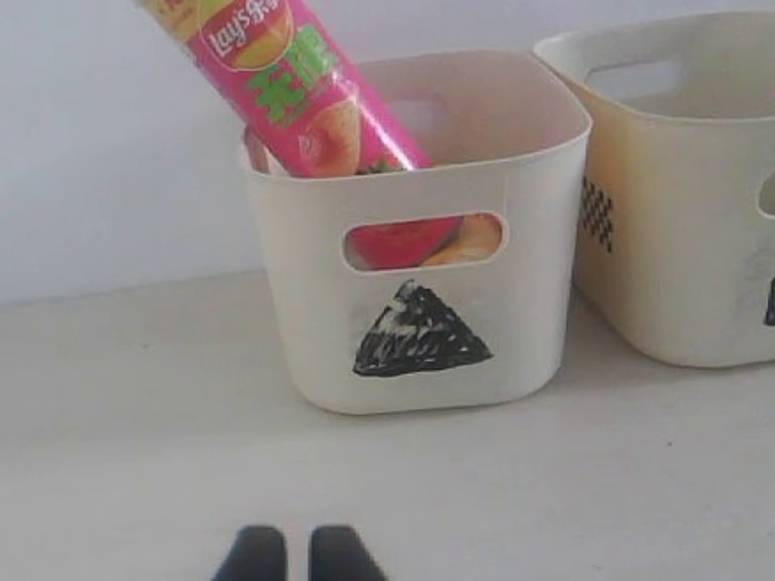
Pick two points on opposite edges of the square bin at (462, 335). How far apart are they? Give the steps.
Physical span ≈ 15.5 cm
Edge pixels: (263, 247), (575, 219)
Span in the image = √((575 − 263)² + (247 − 219)²) = 313 px
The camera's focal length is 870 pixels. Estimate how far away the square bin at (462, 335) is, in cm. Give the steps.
Distance from the camera = focal length × physical span / span in the image = 870 × 15.5 / 313 = 43.1 cm
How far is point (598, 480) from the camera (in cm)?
41.5
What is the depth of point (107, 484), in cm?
46.3
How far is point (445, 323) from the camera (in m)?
0.44
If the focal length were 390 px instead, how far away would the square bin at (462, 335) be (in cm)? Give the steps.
Distance from the camera = focal length × physical span / span in the image = 390 × 15.5 / 313 = 19.3 cm
